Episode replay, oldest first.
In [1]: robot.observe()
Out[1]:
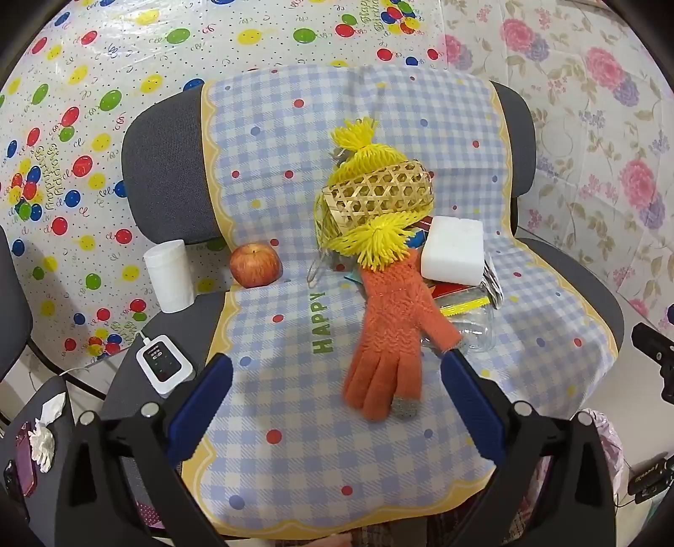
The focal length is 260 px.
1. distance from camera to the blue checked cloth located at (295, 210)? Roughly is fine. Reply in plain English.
39 centimetres or so.
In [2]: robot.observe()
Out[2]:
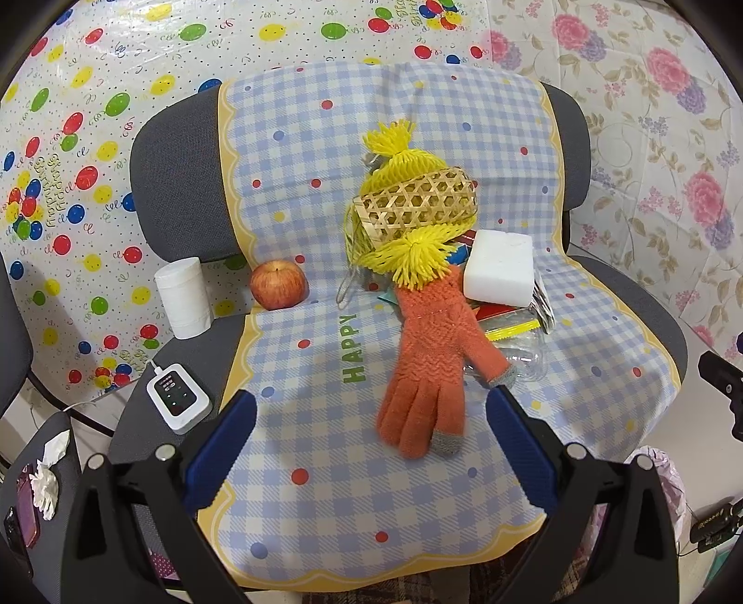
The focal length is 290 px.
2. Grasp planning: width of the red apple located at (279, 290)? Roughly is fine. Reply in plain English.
It measures about 8 centimetres.
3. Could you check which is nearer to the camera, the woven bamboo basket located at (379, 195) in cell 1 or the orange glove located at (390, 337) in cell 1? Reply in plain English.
I'd say the orange glove.
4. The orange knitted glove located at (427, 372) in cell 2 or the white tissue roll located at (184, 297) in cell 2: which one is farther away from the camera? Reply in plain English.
The white tissue roll is the farther one.
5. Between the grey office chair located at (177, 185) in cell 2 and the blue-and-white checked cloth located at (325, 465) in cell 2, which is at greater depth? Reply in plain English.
The grey office chair, it's more distant.
